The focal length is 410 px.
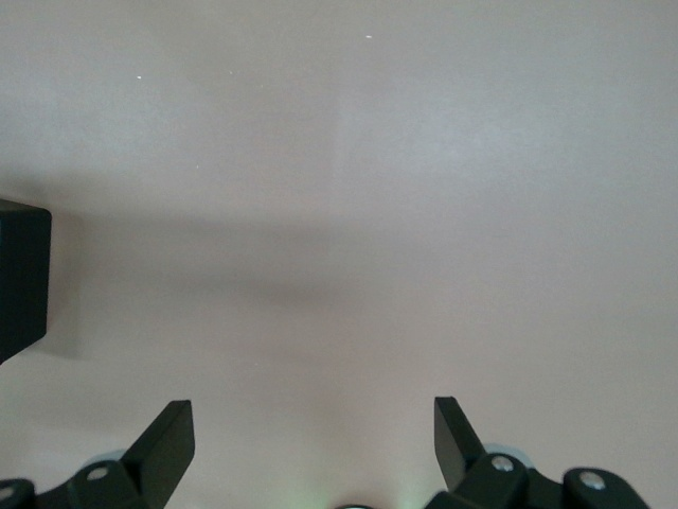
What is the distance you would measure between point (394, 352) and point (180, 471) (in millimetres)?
519

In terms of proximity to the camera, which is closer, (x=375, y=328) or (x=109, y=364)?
(x=375, y=328)

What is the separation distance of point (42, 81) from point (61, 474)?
26.77 inches

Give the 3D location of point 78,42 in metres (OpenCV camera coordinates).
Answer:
(-0.384, -0.312, 0.594)

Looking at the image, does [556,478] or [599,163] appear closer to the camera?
[599,163]

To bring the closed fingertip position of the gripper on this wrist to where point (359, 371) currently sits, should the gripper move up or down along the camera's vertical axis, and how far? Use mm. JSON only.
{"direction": "down", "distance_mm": 123}

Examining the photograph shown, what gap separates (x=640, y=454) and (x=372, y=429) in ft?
1.356

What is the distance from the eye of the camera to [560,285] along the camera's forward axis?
59.1 cm

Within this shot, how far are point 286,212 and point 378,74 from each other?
23.3cm

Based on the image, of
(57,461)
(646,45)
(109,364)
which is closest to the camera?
(646,45)

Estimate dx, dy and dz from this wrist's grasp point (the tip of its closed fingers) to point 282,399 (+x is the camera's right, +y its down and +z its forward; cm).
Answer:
(-8.7, 17.5, 50.7)

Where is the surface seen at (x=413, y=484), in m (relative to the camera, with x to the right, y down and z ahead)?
(0.120, 0.379, 0.677)

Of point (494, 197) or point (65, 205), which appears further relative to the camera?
point (65, 205)

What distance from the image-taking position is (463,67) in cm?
55.0

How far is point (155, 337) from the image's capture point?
0.673m

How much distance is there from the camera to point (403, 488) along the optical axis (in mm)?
680

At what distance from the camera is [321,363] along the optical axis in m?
0.652

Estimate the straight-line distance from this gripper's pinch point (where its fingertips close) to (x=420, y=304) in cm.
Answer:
47.2

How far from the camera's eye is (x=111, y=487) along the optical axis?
10.0 centimetres

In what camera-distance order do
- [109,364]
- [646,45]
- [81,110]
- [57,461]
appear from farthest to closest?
[57,461] > [109,364] > [81,110] > [646,45]

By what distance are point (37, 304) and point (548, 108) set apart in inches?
32.14

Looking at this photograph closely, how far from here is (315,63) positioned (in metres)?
0.568

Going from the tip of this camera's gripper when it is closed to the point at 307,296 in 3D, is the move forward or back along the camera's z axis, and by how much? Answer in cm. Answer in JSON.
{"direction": "forward", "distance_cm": 46.9}

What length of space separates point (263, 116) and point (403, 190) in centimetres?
22.7

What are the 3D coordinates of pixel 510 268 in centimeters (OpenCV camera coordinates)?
(24.5, 1.8, 59.4)

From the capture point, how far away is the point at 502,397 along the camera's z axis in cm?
63.2

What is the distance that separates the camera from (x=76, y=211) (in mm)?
644
